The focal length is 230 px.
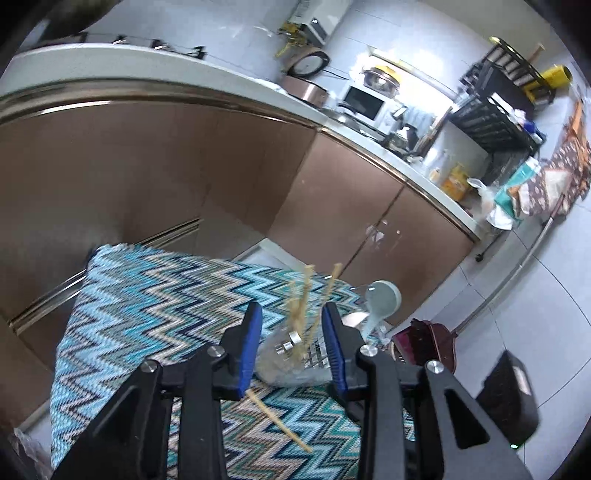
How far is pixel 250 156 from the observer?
24.15 inches

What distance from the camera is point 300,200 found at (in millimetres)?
1103

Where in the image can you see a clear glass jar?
(284, 364)

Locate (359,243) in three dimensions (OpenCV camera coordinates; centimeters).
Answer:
(32.5, -2.9, 106.2)

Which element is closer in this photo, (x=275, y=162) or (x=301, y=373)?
(x=301, y=373)

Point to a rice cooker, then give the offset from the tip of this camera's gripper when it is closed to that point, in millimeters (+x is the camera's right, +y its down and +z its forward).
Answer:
(307, 91), offset (87, -971, 977)

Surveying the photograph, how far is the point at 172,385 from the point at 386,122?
154.8cm

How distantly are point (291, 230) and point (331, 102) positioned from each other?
925 mm

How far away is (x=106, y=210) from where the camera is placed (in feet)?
0.948

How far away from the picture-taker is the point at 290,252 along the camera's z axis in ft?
4.074

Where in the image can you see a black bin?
(508, 399)

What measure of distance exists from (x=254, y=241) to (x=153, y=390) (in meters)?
1.094

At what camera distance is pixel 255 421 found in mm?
238

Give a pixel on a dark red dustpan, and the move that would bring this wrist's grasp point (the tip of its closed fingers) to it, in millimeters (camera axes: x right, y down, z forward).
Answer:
[429,340], offset (523, 314, 573)

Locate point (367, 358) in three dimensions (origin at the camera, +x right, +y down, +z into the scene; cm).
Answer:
(2.8, 4.0, 7.4)

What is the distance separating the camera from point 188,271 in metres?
0.382

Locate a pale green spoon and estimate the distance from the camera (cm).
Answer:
(382, 297), 27.9 cm

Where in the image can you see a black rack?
[495,118]

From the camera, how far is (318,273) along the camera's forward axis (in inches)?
48.04

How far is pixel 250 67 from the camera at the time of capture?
3.132 feet

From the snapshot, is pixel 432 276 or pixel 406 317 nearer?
pixel 432 276

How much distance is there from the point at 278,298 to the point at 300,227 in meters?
0.759

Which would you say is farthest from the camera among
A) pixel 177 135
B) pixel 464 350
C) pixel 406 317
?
pixel 406 317
